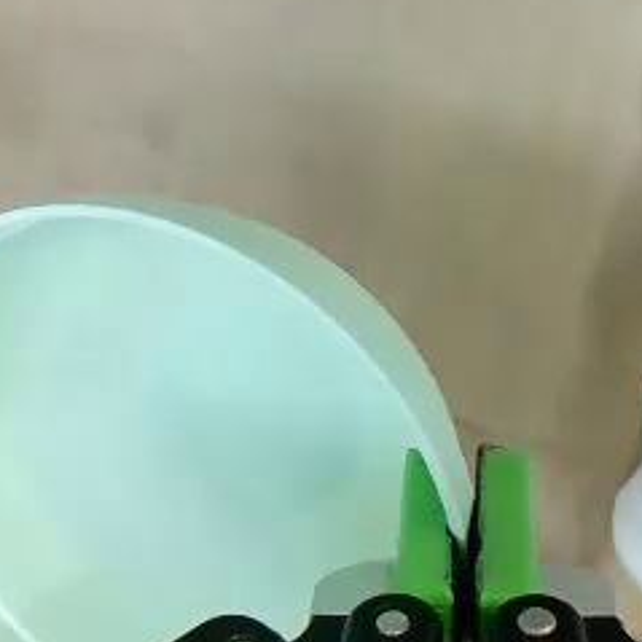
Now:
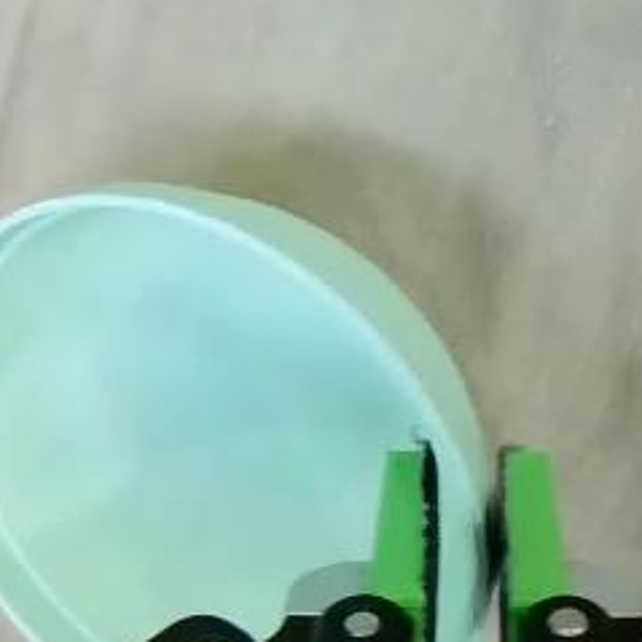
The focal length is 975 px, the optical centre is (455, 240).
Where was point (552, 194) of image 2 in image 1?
[546, 1]
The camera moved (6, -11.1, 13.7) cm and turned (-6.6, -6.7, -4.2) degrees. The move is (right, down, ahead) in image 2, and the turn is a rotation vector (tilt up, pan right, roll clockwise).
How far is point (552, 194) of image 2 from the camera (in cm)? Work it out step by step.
In image 1: (546, 1)
Lens distortion: small
With the camera's turn undone = (546, 1) rotated by (6.6, 6.7, 4.2) degrees = (691, -116)
Parallax in y = -116 − 194 = -310 px
Pixels from centre = -116 − 240 = -356 px
Depth = (focal length × move down − pixels from centre × move ahead) ÷ parallax = (975 × (-11.1) − (-356) × 13.7) ÷ (-310) = (-10822.5 − (-4877.2)) ÷ (-310) = -5945.3 ÷ (-310) = 19.2 cm
